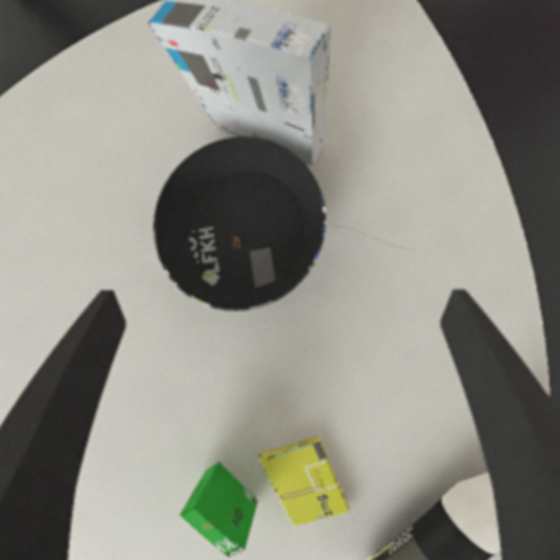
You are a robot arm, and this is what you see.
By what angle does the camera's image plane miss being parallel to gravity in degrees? 84
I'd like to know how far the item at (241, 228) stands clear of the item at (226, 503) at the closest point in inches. 4.0
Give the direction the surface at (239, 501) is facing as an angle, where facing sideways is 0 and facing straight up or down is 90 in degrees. 0
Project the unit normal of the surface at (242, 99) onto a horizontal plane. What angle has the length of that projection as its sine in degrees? 90
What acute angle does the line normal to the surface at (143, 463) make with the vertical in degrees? 0
